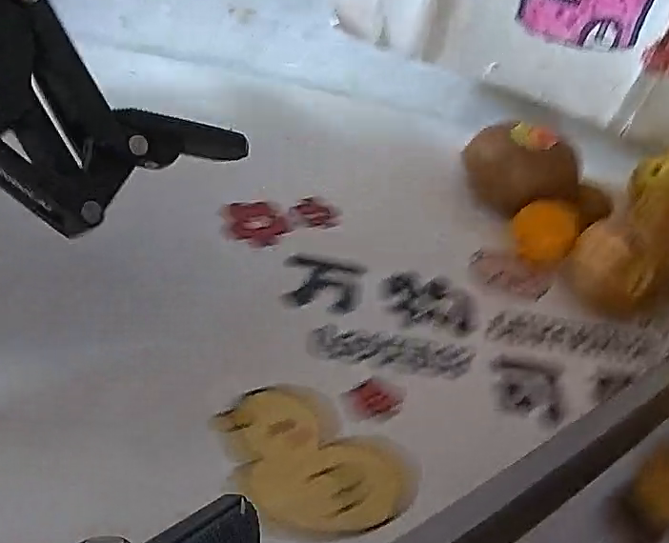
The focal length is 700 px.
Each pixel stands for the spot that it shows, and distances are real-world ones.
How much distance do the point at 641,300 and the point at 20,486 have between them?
0.28 m

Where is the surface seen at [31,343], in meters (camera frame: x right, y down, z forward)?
(-0.118, 0.025, 0.257)

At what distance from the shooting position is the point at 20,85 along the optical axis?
0.640ft

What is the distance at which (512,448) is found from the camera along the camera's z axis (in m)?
0.27

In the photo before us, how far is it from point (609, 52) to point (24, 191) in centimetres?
33.1

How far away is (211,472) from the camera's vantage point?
0.23m

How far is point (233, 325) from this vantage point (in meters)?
0.28

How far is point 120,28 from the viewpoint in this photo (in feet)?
1.35

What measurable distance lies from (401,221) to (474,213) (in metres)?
0.04

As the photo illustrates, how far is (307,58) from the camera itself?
0.42 meters

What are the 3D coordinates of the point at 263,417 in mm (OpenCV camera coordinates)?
(-27, 52, 256)

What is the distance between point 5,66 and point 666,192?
31.6cm

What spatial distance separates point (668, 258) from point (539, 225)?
2.70 inches

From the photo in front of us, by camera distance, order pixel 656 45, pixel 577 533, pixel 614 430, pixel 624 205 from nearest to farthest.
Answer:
pixel 577 533
pixel 614 430
pixel 656 45
pixel 624 205

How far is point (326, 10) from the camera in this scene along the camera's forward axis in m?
0.40

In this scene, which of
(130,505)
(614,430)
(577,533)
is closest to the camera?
(130,505)

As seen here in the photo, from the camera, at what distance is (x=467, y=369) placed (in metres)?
0.29

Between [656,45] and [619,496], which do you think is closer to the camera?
[619,496]

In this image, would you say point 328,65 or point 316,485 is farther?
point 328,65

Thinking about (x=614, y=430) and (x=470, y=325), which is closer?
(x=614, y=430)

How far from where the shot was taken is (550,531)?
242 mm

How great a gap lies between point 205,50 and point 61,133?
0.23m

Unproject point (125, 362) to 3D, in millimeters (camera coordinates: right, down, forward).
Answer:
(-80, 32, 261)
